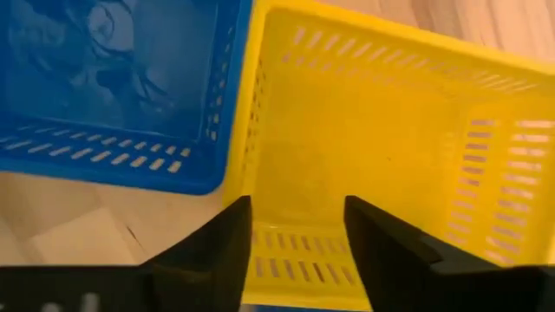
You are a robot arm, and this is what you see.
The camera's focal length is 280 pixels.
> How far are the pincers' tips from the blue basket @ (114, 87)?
Approximately 4.5 inches.
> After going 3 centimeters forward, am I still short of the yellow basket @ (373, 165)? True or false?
True.
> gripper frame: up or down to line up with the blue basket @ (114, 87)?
Up.
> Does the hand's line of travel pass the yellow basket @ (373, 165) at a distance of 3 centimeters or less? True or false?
False.
